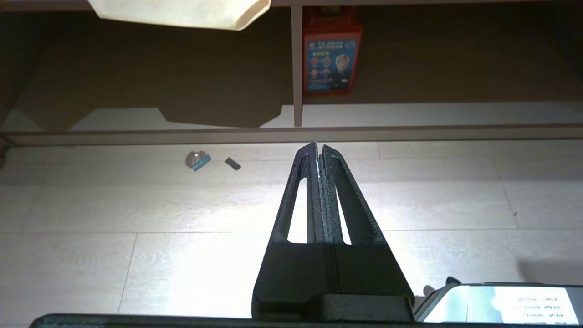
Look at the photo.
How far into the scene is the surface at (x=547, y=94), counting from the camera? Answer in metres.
approx. 0.788 m
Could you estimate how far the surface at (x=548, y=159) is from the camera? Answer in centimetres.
approx. 79.1 cm
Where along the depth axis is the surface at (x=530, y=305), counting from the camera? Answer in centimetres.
approx. 41.2 cm
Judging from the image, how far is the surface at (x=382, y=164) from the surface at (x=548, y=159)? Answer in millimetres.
approx. 444 mm
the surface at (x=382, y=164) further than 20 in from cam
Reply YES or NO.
YES
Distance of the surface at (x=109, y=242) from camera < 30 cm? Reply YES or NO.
NO
